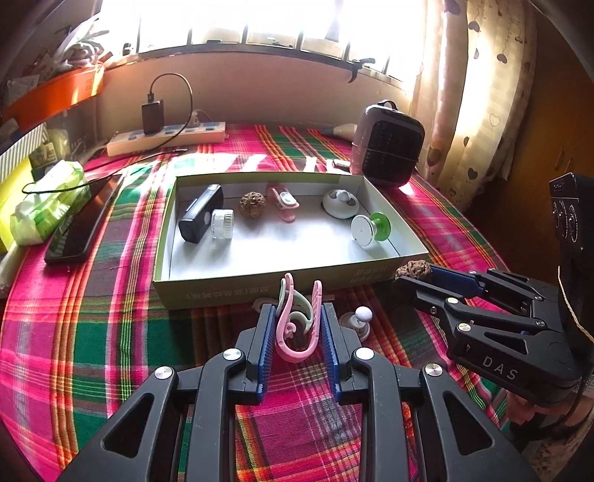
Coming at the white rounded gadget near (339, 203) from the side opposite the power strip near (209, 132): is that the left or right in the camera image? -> right
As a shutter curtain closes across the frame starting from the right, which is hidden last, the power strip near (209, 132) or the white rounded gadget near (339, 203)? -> the power strip
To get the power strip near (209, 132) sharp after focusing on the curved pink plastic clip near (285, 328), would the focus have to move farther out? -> yes
